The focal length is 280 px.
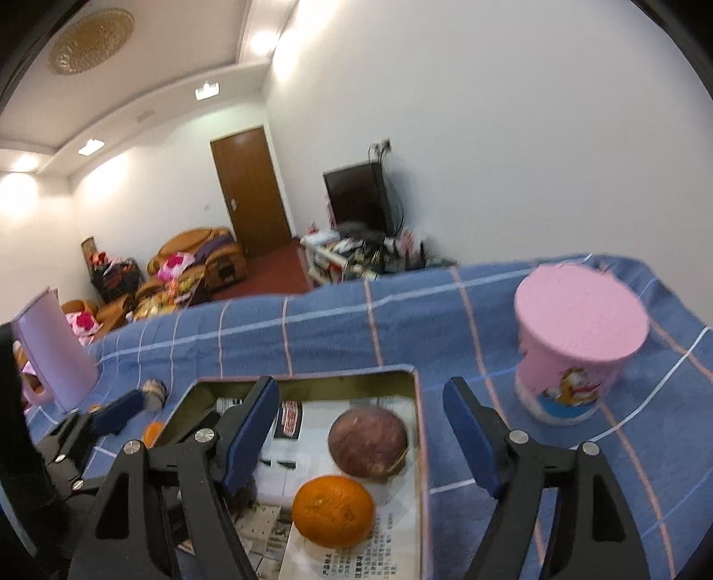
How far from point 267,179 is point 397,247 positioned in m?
3.418

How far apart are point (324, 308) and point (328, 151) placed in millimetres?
2262

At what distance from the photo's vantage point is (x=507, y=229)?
3.047 ft

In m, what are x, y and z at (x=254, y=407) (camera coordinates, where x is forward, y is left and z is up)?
(0.088, 0.037, -0.035)

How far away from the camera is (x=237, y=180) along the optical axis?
3.613m

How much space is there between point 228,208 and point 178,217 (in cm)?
82.2

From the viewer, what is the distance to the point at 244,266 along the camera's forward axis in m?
3.147

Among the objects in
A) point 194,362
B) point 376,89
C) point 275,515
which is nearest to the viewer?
point 275,515

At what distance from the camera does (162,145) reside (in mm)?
2820

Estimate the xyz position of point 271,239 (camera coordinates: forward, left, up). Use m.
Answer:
(4.191, 1.420, 1.093)

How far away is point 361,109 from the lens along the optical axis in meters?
1.419

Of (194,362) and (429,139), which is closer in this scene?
(194,362)

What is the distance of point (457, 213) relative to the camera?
3.747 ft

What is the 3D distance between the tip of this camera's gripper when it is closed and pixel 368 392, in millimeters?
83

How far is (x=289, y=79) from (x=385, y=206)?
2223 mm

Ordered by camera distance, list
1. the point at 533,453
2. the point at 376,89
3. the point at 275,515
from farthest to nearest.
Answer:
the point at 376,89, the point at 275,515, the point at 533,453

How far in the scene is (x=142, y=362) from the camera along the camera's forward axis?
31.1 centimetres

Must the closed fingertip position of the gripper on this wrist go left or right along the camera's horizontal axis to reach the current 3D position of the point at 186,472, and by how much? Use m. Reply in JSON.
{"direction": "left", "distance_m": 0.048}

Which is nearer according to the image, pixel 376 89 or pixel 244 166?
pixel 376 89

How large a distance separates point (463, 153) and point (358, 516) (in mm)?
1202

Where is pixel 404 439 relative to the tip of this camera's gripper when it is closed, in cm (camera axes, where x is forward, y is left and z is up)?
(2.1, -2.6, -4.3)

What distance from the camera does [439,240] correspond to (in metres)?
1.344

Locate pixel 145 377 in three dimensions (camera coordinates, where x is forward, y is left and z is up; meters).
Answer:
(0.303, 0.316, -0.103)

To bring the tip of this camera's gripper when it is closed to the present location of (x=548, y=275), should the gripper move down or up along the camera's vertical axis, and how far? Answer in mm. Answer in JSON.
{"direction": "up", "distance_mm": 60}

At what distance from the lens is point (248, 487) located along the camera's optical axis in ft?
0.530

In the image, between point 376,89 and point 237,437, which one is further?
point 376,89

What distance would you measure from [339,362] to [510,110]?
38.91 inches
